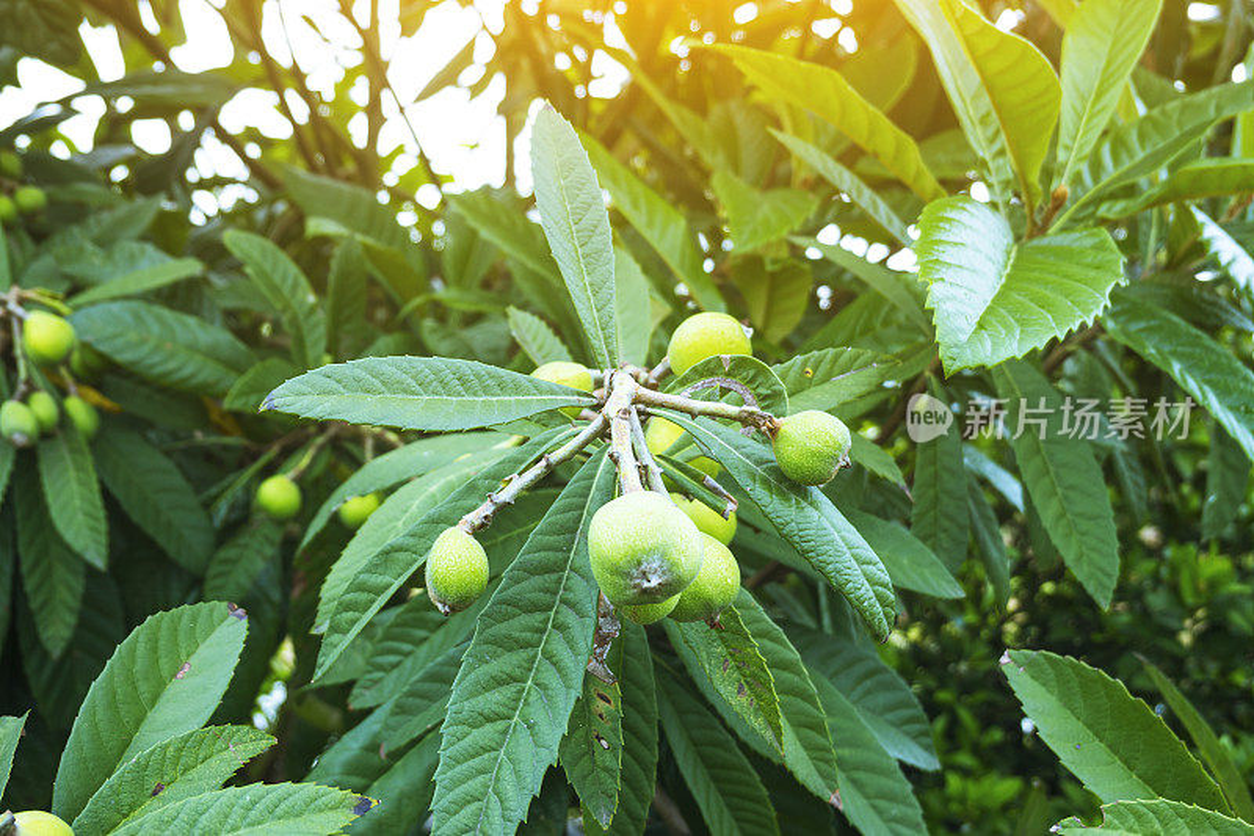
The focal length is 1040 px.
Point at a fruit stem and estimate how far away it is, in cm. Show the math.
Location: (530, 477)
Edge pixels: (461, 529), (607, 419)
Size in the image = √((607 − 461)² + (529 − 419)²) = 183 px
Actual size ≈ 6.0 cm
Distance from the camera = focal length × actual size / size in the image = 1040 × 6.0 / 183 = 34.1 cm
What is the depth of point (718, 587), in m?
0.327
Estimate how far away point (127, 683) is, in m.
0.386
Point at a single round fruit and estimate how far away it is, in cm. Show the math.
Location: (643, 549)
Edge pixels: (608, 502), (674, 593)
Size in the image = √((674 − 608)² + (593 − 502)²) = 112 px
Actual size ≈ 3.2 cm
Distance from the camera = focal length × actual size / size in the image = 1040 × 3.2 / 112 = 29.7 cm
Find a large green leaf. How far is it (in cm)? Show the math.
Location: (420, 394)
Edge pixels: (270, 394), (590, 397)
Size in the image = √((590 − 270)² + (397 − 394)²) = 320 px
Actual size ≈ 11.1 cm
Distance from the camera = focal length × actual size / size in the image = 1040 × 11.1 / 320 = 36.1 cm
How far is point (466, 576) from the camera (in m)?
0.323
